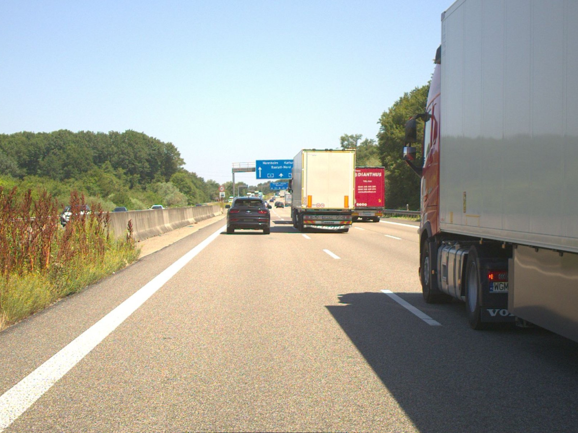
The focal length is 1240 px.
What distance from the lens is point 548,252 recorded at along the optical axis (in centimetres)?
1113

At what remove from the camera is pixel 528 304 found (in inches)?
502

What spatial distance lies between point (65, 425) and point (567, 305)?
4579 millimetres

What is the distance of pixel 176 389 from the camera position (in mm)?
9762

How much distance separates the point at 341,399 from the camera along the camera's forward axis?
9367mm

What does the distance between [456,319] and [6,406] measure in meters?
7.95

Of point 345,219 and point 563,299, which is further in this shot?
point 345,219

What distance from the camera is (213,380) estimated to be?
33.9 ft

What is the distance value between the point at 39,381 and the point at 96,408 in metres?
1.41

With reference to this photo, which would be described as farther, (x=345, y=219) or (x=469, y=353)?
(x=345, y=219)

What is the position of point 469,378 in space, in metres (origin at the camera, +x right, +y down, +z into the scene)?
(1.53, 1.37, 10.56)

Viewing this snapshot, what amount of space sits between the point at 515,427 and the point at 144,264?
19886mm

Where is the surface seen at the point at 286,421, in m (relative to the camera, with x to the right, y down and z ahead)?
(-0.02, 1.39, 8.45)

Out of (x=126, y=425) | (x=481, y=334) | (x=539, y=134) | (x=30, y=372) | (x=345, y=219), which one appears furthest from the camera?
(x=345, y=219)

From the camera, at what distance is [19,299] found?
1543cm

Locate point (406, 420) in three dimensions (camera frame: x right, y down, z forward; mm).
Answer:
(822, 1415, 8645)

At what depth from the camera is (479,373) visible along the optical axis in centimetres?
1098

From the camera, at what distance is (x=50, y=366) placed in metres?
11.0

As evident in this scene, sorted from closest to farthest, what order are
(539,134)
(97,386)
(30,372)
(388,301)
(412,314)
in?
1. (97,386)
2. (30,372)
3. (539,134)
4. (412,314)
5. (388,301)

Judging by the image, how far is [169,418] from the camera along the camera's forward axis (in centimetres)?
859

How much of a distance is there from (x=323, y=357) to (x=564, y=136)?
124 inches

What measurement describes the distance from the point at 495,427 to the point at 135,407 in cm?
257

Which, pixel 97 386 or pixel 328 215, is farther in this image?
pixel 328 215
